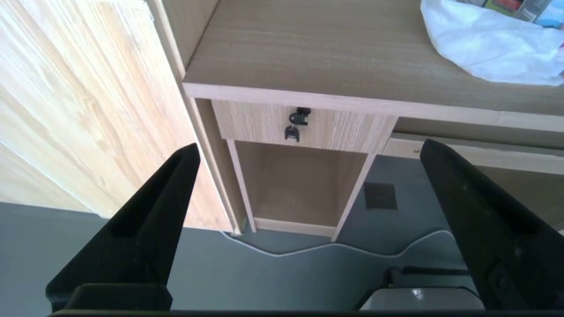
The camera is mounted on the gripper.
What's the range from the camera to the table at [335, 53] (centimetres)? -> About 44.9 centimetres
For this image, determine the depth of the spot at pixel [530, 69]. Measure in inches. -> About 15.3 inches
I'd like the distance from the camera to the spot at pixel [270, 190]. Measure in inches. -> About 38.1 inches
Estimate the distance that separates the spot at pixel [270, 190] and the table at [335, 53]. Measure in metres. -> About 0.593 metres
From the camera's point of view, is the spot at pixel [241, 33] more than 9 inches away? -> Yep
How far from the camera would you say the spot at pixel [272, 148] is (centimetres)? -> About 104.4 centimetres
